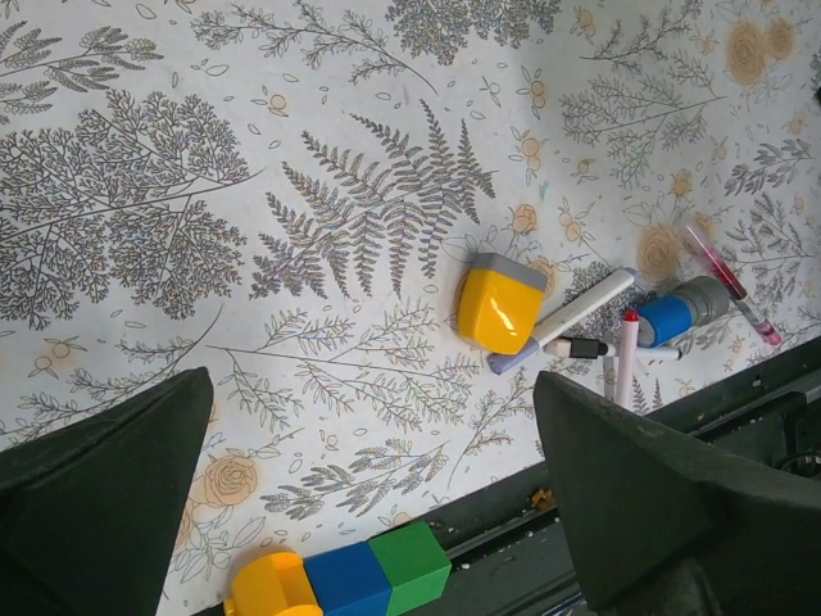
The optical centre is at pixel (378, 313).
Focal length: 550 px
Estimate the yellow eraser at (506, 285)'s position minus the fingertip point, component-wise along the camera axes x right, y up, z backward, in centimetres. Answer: (7.4, 3.5, -16.1)
